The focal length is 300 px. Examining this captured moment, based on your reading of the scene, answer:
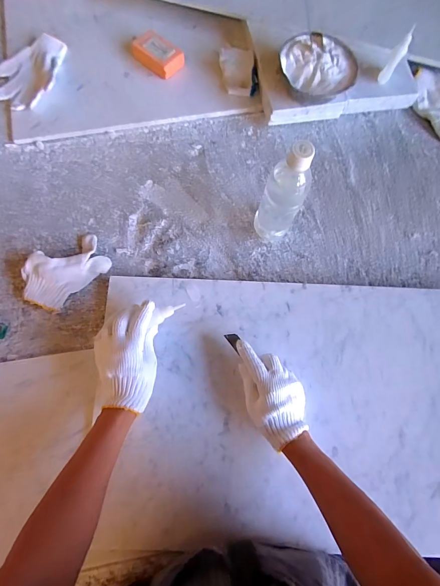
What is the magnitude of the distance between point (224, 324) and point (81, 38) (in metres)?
0.692

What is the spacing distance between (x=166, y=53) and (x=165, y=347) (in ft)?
1.924

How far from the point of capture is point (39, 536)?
0.281 meters

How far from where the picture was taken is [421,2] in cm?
66.3

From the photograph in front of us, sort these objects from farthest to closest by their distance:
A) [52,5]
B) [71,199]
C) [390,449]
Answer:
[52,5] > [71,199] > [390,449]

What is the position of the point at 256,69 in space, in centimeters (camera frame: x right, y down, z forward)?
(7.5, -45.9, 62.5)

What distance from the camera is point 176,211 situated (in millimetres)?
584

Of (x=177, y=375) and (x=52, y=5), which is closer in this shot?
(x=177, y=375)

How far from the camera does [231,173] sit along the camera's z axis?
0.606 meters

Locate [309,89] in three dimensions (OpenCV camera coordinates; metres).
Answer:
(0.167, -0.377, 0.564)

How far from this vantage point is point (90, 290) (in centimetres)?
53.3

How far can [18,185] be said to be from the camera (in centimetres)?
57.8

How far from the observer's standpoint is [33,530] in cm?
28.4

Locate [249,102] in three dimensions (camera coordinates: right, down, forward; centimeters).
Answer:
(6.2, -39.8, 63.5)

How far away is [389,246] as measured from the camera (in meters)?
0.583

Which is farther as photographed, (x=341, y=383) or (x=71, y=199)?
(x=71, y=199)

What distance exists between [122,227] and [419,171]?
2.006 ft

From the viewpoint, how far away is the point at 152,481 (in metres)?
0.450

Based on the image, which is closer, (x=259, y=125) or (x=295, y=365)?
(x=295, y=365)

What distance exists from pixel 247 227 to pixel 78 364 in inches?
15.02

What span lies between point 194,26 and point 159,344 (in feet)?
2.316

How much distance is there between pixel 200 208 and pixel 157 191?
9.2 cm

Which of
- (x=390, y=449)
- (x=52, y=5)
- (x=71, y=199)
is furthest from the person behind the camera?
(x=52, y=5)
